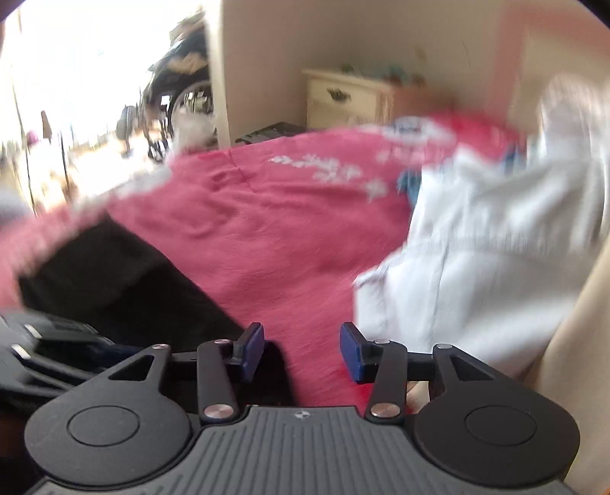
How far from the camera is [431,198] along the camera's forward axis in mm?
199

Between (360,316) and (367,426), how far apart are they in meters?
0.161

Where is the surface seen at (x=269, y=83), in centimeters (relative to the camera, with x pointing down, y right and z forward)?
(-84.8, -16.4, 115.5)

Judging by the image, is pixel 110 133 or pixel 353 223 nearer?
pixel 353 223

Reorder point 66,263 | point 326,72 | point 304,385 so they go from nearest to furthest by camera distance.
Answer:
point 304,385, point 66,263, point 326,72

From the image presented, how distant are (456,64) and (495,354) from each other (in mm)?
1238

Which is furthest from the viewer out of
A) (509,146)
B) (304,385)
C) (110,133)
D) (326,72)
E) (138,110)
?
(110,133)

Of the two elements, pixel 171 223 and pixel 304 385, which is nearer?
pixel 304 385

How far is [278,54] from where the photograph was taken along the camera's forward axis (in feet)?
3.514

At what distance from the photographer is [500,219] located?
0.114 m

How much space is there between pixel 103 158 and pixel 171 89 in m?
1.039

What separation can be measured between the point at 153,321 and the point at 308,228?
0.174 m

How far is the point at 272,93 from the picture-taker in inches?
46.92

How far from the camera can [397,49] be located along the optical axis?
102.9 centimetres

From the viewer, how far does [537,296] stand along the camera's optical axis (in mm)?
90

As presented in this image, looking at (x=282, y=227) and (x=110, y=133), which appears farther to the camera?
(x=110, y=133)

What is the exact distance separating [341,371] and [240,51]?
1.346 metres

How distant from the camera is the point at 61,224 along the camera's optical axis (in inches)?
11.89

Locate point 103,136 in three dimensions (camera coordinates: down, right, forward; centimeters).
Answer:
(-123.9, -197.0, 208.6)

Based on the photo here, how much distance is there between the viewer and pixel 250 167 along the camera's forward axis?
1.287 feet

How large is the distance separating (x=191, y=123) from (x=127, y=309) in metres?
1.471

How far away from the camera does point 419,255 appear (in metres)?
0.143

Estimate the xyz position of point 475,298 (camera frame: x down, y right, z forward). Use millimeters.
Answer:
(16, 76, 108)
